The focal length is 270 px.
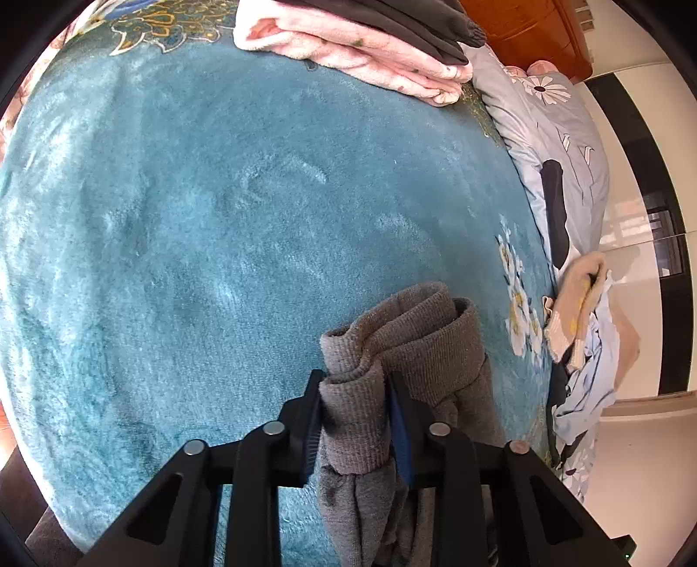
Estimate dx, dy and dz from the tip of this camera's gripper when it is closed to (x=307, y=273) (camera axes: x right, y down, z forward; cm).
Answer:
(-2.3, -5.2, 0.7)

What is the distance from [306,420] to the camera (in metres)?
0.083

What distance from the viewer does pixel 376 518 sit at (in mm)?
94

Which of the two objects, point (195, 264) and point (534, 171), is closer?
point (195, 264)

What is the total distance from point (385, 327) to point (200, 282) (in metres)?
0.087

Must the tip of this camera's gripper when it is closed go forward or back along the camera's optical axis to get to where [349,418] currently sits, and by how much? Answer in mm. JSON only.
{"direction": "back", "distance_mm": 32}

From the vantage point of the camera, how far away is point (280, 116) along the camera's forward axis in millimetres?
137

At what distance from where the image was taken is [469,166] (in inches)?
11.59

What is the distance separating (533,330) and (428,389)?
32.3 centimetres

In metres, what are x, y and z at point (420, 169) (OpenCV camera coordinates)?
(0.063, -0.127, 0.219)

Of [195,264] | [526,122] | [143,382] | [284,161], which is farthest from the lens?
[526,122]

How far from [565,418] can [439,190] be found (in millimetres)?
488

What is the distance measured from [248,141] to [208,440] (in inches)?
6.12

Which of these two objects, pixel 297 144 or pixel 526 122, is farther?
pixel 526 122

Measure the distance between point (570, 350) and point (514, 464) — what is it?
495mm

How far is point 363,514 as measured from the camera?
0.095m

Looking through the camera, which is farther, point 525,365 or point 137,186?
point 525,365

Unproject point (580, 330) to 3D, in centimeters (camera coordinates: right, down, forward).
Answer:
(44.4, 4.7, 37.6)

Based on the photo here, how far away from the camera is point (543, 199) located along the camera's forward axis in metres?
0.422

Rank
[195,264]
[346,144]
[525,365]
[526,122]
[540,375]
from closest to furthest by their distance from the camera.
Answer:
[195,264], [346,144], [525,365], [540,375], [526,122]

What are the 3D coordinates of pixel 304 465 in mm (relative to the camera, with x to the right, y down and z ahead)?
(-14, 45, 65)

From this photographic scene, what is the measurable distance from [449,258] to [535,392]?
0.279 m

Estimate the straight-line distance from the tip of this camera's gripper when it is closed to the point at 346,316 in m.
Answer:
0.034

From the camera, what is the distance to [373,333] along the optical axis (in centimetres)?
12.1

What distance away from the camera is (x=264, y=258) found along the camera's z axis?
0.405 feet

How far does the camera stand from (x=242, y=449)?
63 mm

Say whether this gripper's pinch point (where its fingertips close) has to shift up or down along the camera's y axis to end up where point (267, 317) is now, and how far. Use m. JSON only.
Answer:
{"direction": "up", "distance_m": 0.029}
